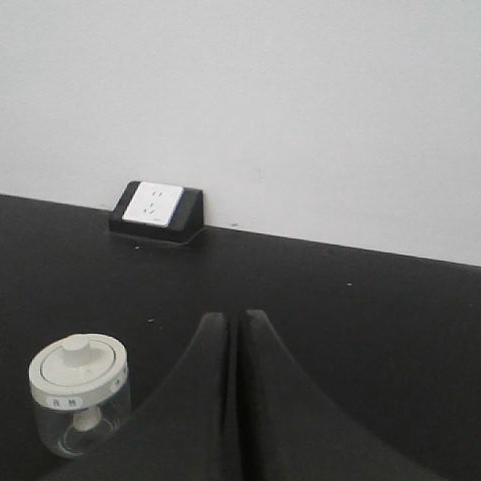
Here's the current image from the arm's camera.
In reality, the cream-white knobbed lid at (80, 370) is 78 millimeters wide.
